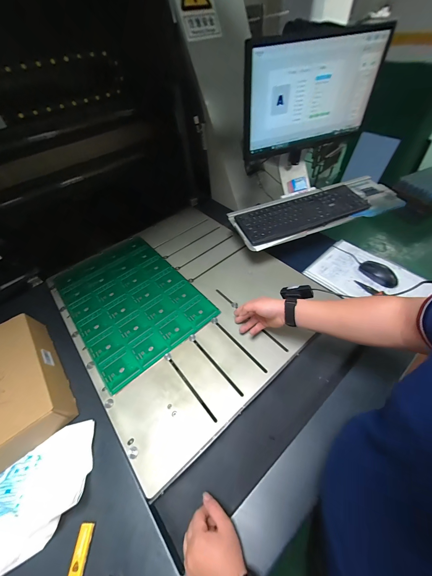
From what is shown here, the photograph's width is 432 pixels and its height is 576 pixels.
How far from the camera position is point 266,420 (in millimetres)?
504

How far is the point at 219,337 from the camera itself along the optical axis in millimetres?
619

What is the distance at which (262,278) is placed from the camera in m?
0.755

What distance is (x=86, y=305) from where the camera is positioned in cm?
72.8

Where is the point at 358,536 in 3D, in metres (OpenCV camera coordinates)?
(0.152, 0.266, 0.253)

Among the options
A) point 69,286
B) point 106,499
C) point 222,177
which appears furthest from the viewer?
point 222,177

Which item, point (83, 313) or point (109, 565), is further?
point (83, 313)

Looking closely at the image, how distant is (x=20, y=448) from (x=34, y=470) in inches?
2.10

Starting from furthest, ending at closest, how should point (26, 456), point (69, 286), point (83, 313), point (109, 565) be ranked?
1. point (69, 286)
2. point (83, 313)
3. point (26, 456)
4. point (109, 565)

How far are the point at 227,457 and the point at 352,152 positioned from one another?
218.3 centimetres

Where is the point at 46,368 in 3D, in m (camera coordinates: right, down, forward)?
(-0.402, 0.190, 0.550)

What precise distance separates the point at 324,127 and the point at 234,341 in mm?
698

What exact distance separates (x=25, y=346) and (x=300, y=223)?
0.822 meters

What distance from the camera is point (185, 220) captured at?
1.014 meters

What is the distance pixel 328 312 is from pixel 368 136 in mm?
1939

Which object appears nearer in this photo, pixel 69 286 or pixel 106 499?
pixel 106 499

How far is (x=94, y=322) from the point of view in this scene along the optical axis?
2.239 feet

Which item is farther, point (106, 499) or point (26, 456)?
point (26, 456)

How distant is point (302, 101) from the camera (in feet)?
2.117

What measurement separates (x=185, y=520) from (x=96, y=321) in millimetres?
510

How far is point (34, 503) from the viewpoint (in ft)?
1.409

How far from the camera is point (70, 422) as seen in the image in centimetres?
51.1

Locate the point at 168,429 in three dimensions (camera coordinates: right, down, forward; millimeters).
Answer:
(-101, 299, 493)
